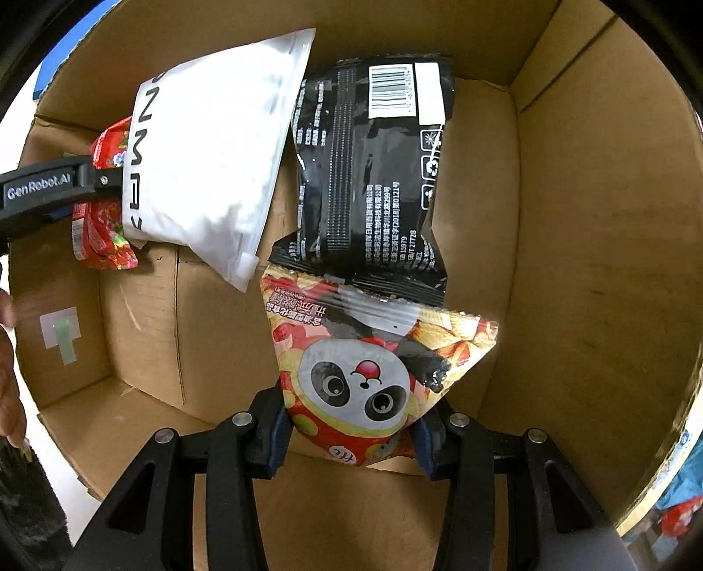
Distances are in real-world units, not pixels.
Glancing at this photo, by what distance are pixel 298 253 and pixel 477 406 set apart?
13.1 cm

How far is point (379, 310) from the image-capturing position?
0.08 meters

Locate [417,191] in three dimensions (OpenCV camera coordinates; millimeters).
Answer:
(26, -39, 97)

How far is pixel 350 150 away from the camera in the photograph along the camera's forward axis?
9.8 centimetres

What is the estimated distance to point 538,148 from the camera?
0.314 ft

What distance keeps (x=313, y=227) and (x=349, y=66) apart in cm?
7.9

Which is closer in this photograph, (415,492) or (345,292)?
(345,292)

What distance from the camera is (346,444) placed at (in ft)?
0.24

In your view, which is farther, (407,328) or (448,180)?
(448,180)

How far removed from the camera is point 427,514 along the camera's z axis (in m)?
0.11

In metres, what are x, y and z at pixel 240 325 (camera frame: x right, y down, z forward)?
(-0.066, 0.020, 0.154)

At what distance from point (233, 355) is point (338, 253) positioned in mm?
103

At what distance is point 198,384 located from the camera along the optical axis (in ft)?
0.55

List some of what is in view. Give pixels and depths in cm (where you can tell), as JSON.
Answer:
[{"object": "black packet", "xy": [374, 175], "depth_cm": 9.8}, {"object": "panda snack bag", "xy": [364, 364], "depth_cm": 7.7}, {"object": "red packet", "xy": [105, 237]}, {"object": "white pouch", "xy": [206, 153], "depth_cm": 9.4}]

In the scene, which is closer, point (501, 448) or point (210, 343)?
point (501, 448)

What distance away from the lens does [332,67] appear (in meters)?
0.10

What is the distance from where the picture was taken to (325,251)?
0.11m

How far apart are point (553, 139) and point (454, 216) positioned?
0.07m
